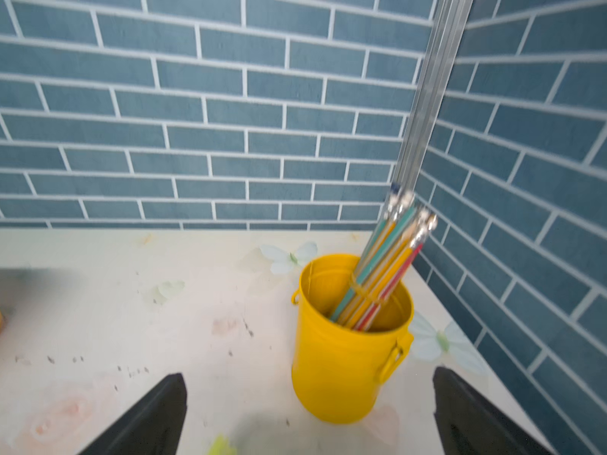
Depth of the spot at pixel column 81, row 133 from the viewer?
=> 402 millimeters
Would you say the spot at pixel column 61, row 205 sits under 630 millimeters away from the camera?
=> Yes
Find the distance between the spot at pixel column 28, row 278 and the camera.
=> 331 millimeters
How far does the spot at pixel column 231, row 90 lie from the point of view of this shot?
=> 408 millimeters
